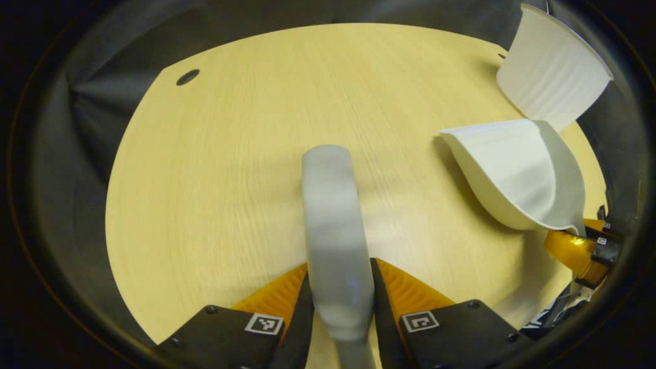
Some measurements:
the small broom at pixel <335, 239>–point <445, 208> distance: 4.5in
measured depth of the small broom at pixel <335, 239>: 4.5in
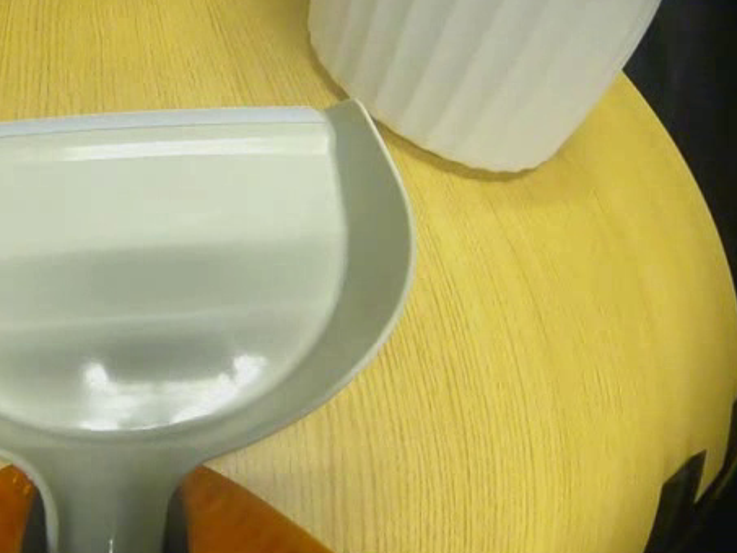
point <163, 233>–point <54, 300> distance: 1.8in
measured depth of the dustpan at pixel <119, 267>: 6.1in
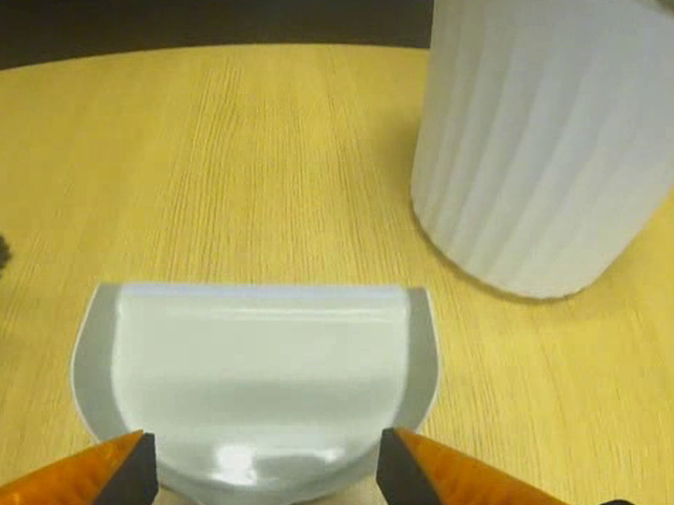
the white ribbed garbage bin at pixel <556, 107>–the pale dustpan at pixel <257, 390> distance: 9.0in
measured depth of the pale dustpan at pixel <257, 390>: 9.4in
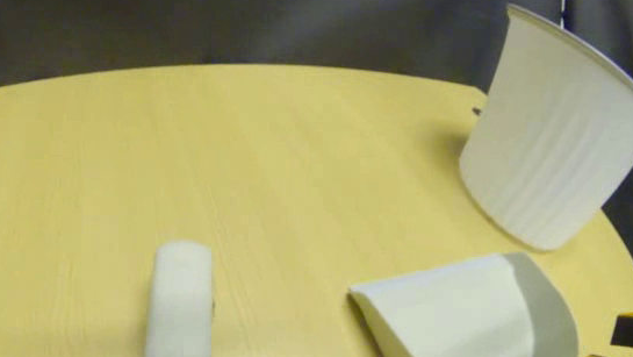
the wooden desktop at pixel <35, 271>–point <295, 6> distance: 22.2in
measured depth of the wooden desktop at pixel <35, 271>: 8.5in
